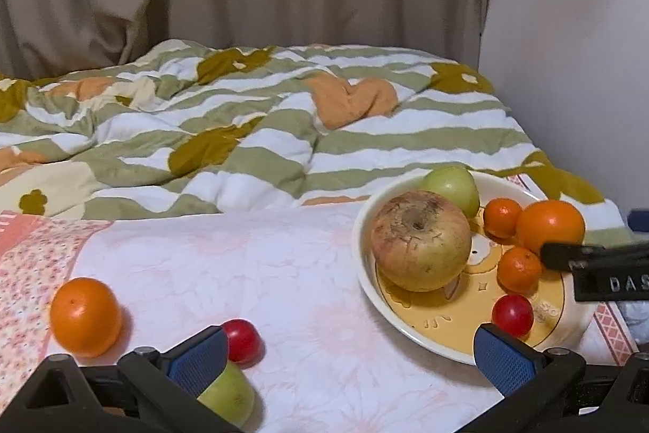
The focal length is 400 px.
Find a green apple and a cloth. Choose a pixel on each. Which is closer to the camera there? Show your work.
Green apple: at (449, 182), depth ≈ 32.3 cm
Cloth: at (337, 371), depth ≈ 25.6 cm
Comparison: 25.6 < 32.3
Closer: cloth
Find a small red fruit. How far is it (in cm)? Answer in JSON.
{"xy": [243, 338], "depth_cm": 24.5}
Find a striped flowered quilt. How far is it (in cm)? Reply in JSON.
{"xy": [186, 128], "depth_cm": 81.4}
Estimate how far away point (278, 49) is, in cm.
110.7
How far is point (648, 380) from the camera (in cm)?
7.8
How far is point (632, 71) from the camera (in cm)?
62.7
